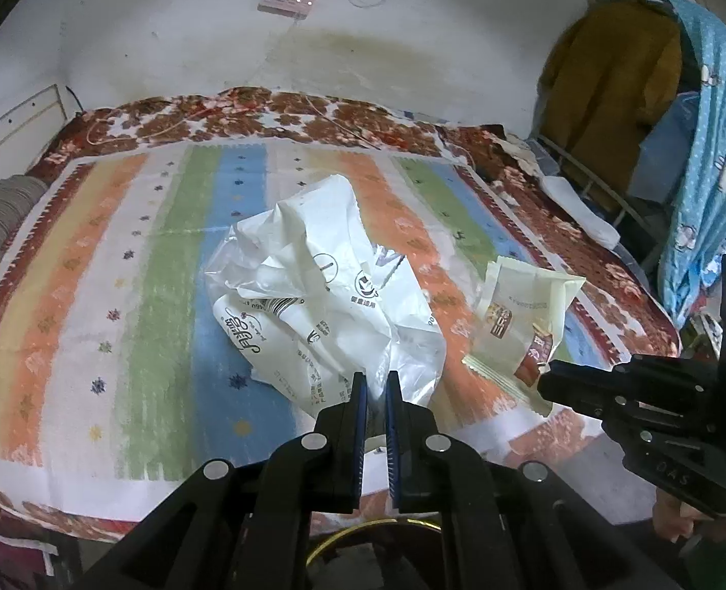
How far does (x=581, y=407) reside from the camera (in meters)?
0.131

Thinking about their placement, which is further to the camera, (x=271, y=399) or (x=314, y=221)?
(x=271, y=399)

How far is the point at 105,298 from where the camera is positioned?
35.6cm

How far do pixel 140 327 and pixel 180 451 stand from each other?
7.21 inches

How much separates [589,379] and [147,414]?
15.98 inches

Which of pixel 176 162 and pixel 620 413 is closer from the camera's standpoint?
pixel 620 413

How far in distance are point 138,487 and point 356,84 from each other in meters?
1.316

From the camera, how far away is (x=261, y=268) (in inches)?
5.27

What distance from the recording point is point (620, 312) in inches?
24.11

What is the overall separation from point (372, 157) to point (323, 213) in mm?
853

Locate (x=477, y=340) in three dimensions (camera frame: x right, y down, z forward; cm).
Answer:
(7.4, 2.9, 19.2)

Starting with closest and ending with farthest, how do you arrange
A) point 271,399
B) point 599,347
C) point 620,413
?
1. point 620,413
2. point 271,399
3. point 599,347

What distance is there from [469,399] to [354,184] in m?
0.552

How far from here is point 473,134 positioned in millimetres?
1168

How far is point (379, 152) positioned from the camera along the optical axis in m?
0.929

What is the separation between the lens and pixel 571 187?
1.053 meters

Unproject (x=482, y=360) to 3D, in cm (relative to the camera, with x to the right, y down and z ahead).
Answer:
(7.6, 4.1, 18.6)

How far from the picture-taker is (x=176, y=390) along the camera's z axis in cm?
30.7

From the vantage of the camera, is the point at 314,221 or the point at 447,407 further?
the point at 447,407

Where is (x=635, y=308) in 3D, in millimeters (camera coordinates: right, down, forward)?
(765, 28, 632)

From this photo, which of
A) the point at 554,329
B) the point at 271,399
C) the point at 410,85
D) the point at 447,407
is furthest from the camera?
the point at 410,85

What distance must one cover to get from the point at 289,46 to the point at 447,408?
1.222 meters

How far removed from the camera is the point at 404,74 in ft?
3.321
